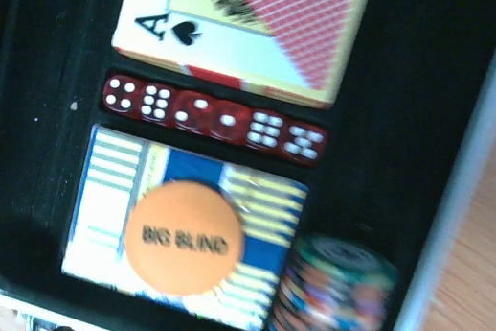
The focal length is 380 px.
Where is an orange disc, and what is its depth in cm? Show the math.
Pixel: (183, 235)
Opposite edges: (143, 279), (223, 198)
Apparent size = sqrt((223 - 143)^2 + (279 - 198)^2) = 114 px
Real size ≈ 4.8 cm
Depth = focal length * real size / apparent size = 380 * 4.8 / 114 = 16.0 cm
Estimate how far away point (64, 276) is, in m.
0.168
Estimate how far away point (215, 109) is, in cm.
15.7
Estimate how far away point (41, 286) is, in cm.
16.5
